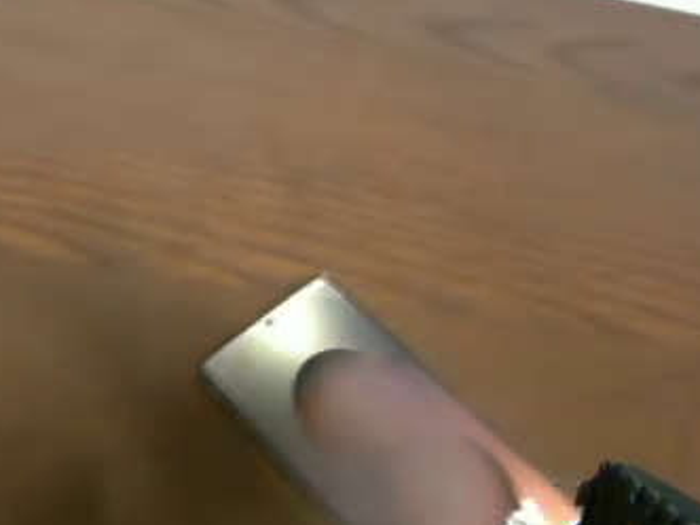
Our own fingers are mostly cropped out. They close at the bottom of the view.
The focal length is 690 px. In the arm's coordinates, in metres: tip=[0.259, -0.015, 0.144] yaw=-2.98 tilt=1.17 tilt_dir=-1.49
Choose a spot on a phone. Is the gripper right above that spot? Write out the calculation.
Phone: at (394, 449)
Spot straight below the gripper: below the image
Error right in the image ~ 0.086 m
Error up in the image ~ 0.087 m
Image right, in the arm's axes = (cos(yaw), sin(yaw)) = (cos(-2.98), sin(-2.98)) = (-0.987, -0.161)
Image up, in the arm's axes = (-sin(yaw), cos(yaw)) = (0.161, -0.987)
Move = error right * image right + error up * image up = 0.086 * (-0.987, -0.161) + 0.087 * (0.161, -0.987) = (-0.071, -0.100) m
Goal = tip + move = (0.259, -0.015) + (-0.071, -0.100) = (0.188, -0.115) m
Distance to move = sqrt((-0.071)**2 + (-0.100)**2) = 0.123 m
Lined up (within 0.02 m)? 0.123 >= 0.02, so no
